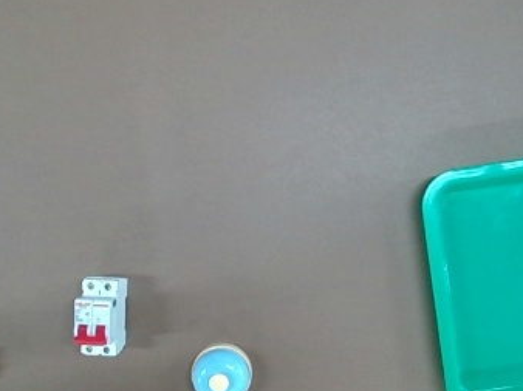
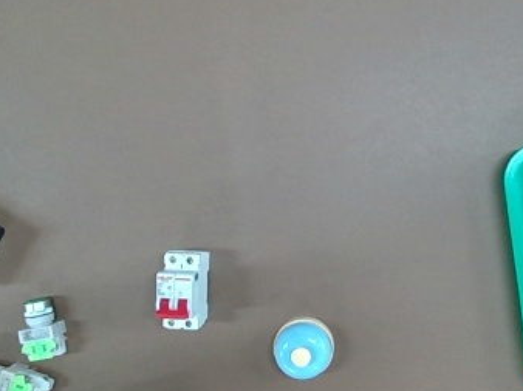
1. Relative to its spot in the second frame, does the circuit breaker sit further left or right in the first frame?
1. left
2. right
1
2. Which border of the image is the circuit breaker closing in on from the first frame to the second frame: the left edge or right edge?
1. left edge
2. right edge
2
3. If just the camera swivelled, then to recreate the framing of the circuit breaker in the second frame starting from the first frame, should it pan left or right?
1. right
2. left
2
